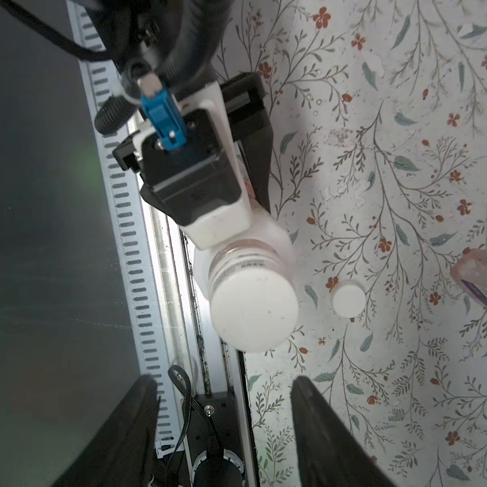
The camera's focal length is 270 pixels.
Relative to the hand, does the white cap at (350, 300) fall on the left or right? For the white cap at (350, 300), it's right.
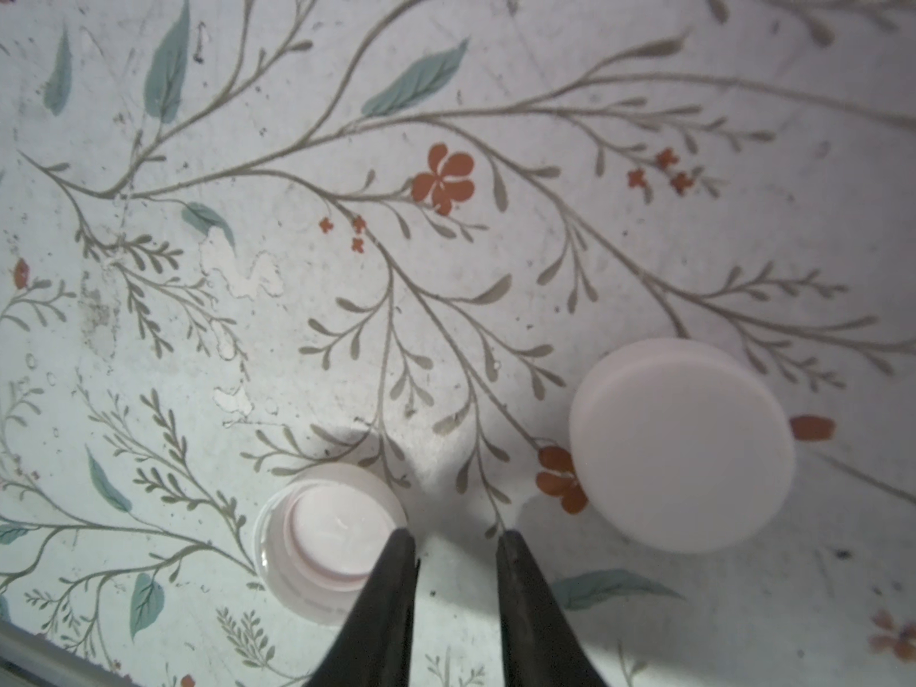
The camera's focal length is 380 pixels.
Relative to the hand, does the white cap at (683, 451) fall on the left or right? For the white cap at (683, 451), it's right.
